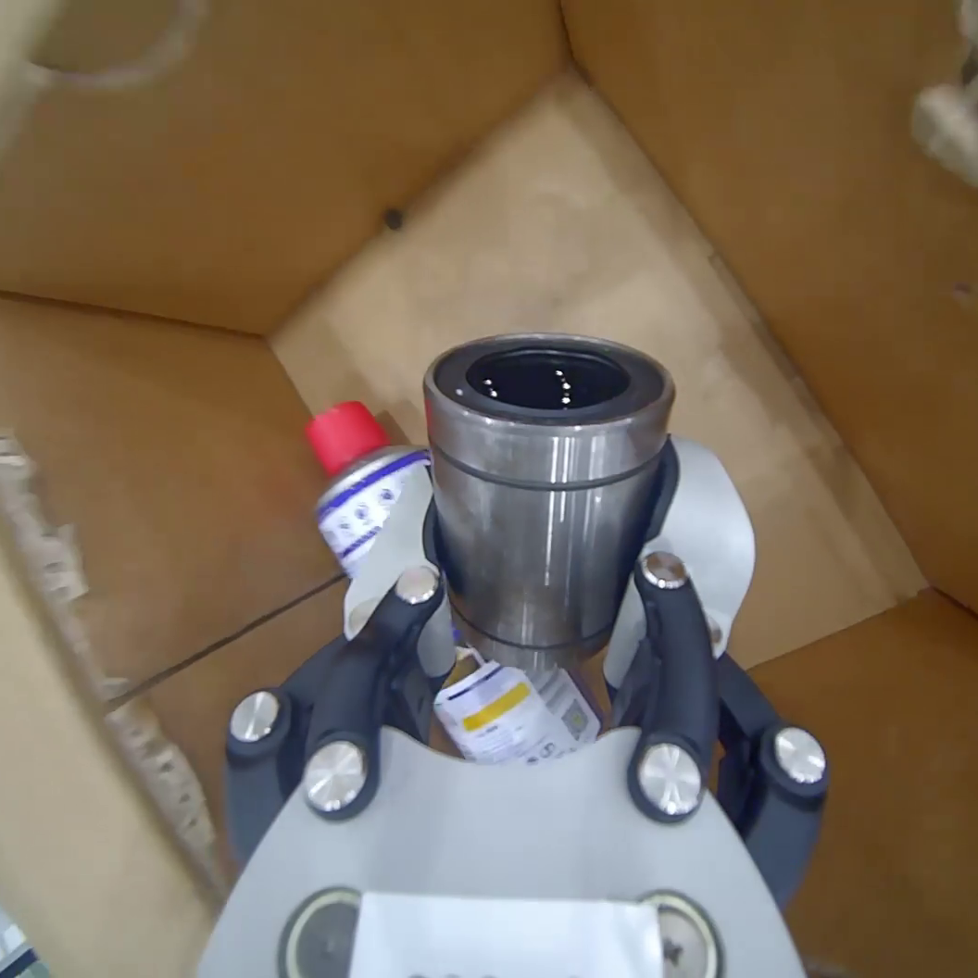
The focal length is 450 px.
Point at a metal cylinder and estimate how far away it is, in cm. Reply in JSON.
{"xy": [549, 498], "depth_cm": 8.4}
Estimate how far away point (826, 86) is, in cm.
8.1
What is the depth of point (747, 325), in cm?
19.3
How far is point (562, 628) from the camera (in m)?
0.10
